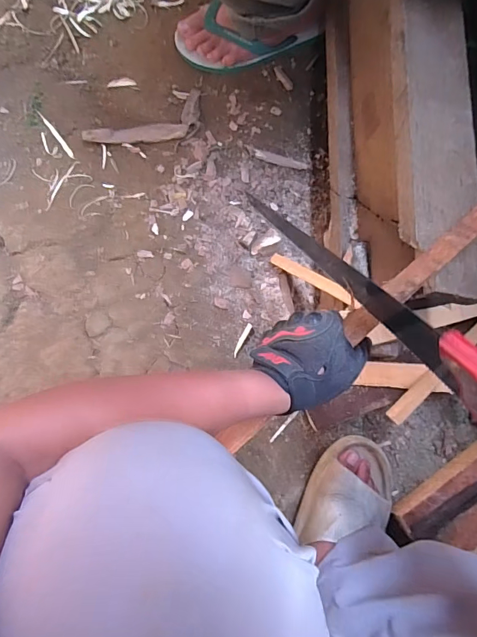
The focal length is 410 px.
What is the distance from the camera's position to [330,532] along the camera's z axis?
1.778 feet

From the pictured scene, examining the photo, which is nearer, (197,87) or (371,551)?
(371,551)

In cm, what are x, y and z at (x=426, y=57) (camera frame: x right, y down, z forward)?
(23.7, -32.9, 52.2)

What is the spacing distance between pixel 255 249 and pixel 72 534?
555 mm

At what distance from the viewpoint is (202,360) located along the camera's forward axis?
654 millimetres

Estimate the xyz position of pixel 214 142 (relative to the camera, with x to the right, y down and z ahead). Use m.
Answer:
(-0.041, -0.300, 0.707)

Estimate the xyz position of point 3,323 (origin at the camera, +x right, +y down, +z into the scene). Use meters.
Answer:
(-0.365, 0.008, 0.643)

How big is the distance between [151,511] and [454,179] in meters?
0.507

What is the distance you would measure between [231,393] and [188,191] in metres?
0.448

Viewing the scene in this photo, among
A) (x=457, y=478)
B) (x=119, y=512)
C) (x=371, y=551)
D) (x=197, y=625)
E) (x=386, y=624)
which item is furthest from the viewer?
(x=457, y=478)

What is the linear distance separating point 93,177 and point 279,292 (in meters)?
0.366

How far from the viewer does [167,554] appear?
15.9 cm

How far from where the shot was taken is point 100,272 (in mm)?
665

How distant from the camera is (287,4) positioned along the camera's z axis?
58.9cm

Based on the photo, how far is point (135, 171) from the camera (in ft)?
2.294

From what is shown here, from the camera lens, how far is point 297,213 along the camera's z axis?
71.1 centimetres

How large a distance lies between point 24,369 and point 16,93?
0.459 metres

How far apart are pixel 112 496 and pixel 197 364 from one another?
1.546 feet

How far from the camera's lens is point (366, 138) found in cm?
61.0

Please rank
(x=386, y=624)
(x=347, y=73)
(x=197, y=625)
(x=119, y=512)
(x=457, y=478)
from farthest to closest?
(x=347, y=73) > (x=457, y=478) > (x=386, y=624) > (x=119, y=512) > (x=197, y=625)

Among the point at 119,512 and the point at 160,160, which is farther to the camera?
the point at 160,160

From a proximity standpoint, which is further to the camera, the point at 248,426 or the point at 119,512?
the point at 248,426

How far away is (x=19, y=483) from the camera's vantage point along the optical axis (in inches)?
9.69
